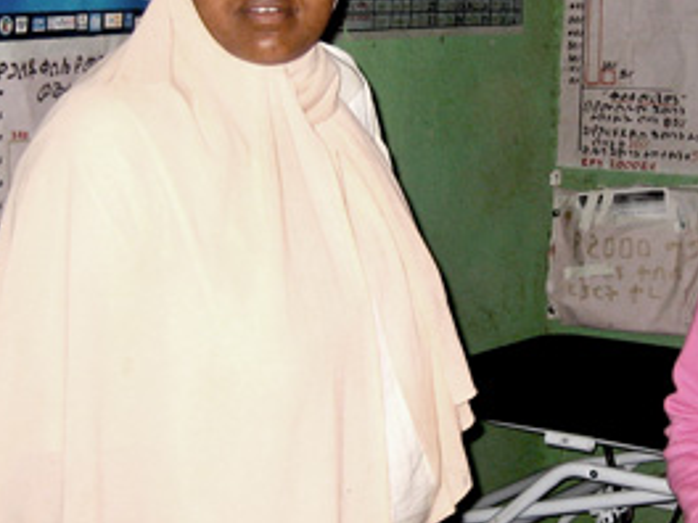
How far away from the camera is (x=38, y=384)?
4.19 ft

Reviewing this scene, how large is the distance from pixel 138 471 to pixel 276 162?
1.15ft

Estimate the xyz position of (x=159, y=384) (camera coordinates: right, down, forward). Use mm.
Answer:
(-172, 112, 1313)

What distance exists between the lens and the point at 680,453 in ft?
4.85

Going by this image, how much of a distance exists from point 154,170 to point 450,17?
1651 millimetres

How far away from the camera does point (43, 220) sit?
128 centimetres

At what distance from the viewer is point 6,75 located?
1886mm

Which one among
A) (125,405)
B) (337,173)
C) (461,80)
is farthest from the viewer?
(461,80)

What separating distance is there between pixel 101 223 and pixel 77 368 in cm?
13

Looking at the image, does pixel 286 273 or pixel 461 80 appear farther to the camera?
pixel 461 80

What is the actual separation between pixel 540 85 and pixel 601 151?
0.70ft

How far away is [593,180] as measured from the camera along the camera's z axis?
3.26 metres

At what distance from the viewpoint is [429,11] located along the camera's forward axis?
2804mm

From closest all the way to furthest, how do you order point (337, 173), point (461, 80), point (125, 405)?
point (125, 405) < point (337, 173) < point (461, 80)

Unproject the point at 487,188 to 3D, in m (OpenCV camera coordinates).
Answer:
(0.31, -0.16, 3.07)

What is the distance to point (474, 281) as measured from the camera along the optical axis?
3.06 m

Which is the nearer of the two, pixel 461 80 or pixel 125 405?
pixel 125 405

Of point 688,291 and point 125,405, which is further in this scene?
point 688,291

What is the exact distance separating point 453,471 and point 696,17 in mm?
1846

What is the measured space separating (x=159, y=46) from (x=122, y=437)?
1.31 ft

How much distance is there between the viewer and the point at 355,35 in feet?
8.56

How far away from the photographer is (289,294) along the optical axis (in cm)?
139

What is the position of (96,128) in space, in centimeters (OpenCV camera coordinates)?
(-23, -12, 131)
